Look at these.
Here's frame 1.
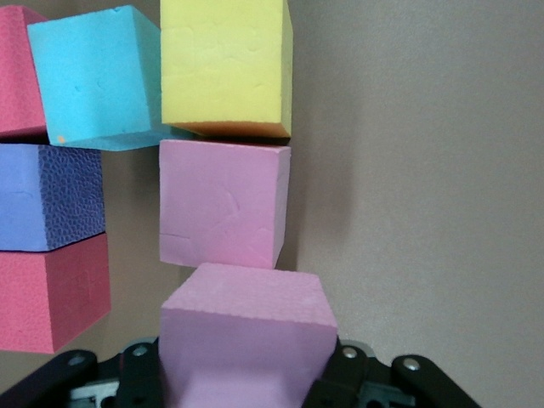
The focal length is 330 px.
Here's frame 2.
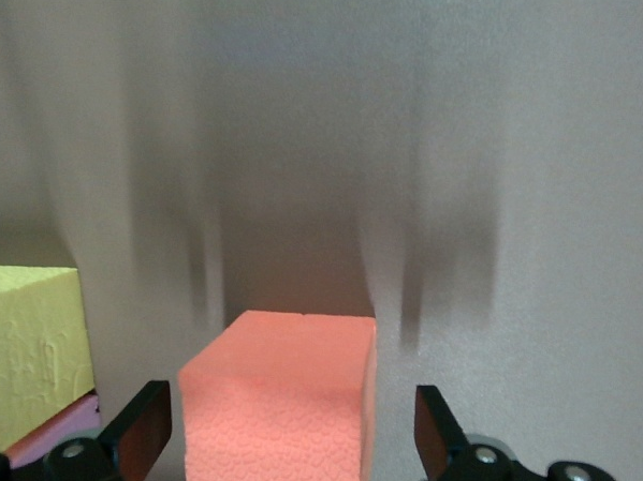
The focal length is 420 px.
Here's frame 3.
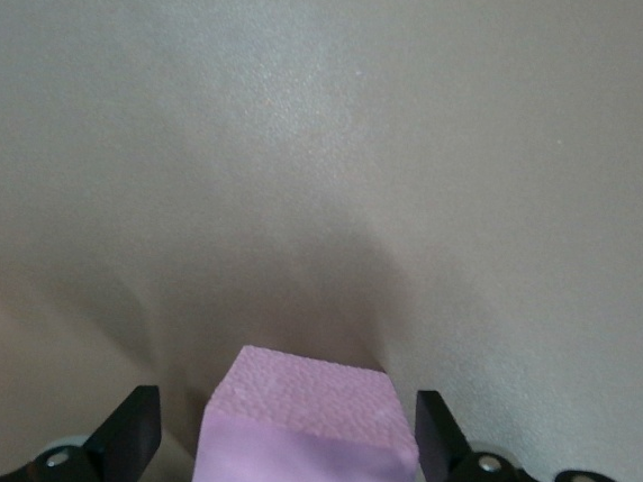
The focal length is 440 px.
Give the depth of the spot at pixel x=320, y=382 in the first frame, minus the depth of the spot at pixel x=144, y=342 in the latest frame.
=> -8.4 cm
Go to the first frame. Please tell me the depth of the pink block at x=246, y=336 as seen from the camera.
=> 10.8 cm
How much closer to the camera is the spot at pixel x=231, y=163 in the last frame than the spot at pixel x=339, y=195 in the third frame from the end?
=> 4.2 cm
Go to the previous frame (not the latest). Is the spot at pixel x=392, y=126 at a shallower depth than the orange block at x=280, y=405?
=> no
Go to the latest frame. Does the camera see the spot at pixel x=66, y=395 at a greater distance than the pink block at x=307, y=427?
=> yes
